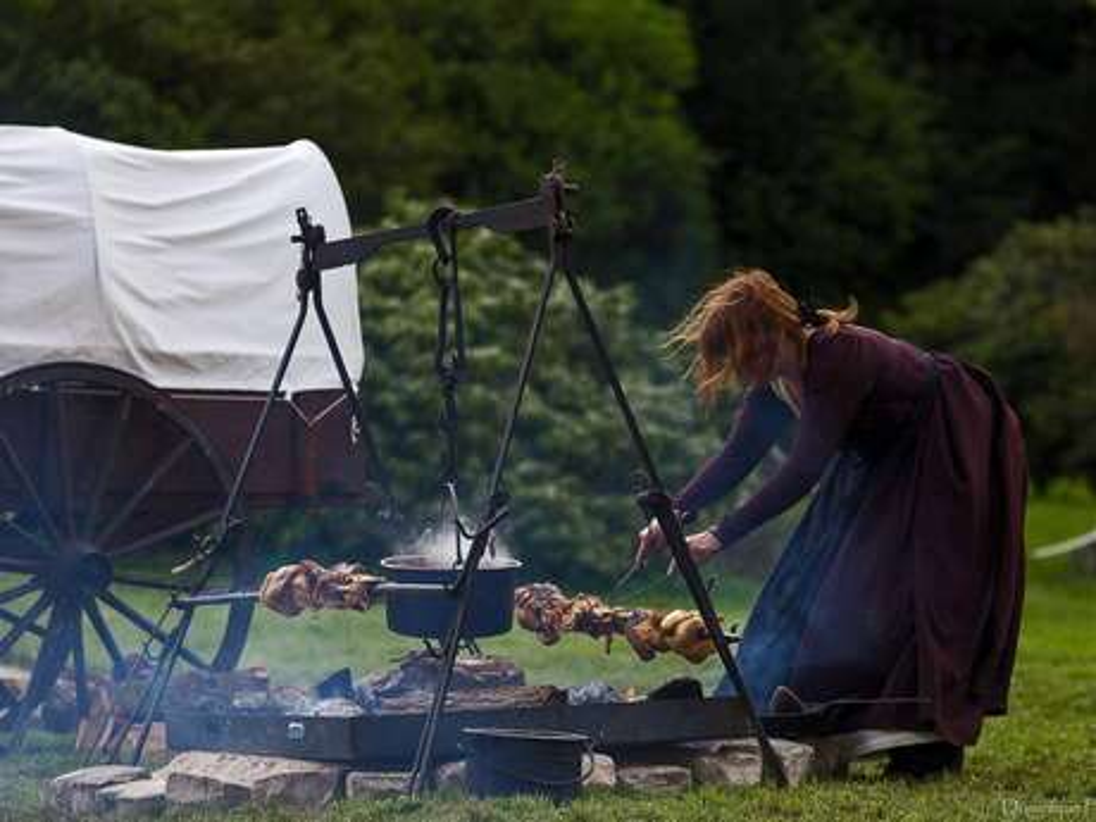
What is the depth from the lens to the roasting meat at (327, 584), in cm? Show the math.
Edge pixels: (258, 589), (380, 581)
Physical size across the line of sight ~ 35.4 cm
Size in pixels = sqrt((380 - 258)**2 + (589 - 581)**2) = 122 px
Focal length ~ 4990 px
Distance from the camera = focal length * physical size / size in pixels = 4990 * 35.4 / 122 = 1447.9 cm
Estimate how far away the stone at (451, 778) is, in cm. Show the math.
Edge pixels: (433, 776), (466, 776)
Physical size across the line of sight ~ 8.9 cm
Size in pixels = 466 - 433 = 33 px
Distance from the camera = focal length * physical size / size in pixels = 4990 * 8.9 / 33 = 1345.8 cm
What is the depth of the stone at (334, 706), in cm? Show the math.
Edge pixels: (310, 710), (364, 710)
Physical size across the line of sight ~ 15.4 cm
Size in pixels = 364 - 310 = 54 px
Distance from the camera = focal length * physical size / size in pixels = 4990 * 15.4 / 54 = 1423.1 cm
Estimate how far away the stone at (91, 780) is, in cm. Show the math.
Edge pixels: (45, 803), (148, 772)
Physical size across the line of sight ~ 29.3 cm
Size in pixels = sqrt((148 - 45)**2 + (803 - 772)**2) = 108 px
Distance from the camera = focal length * physical size / size in pixels = 4990 * 29.3 / 108 = 1353.8 cm
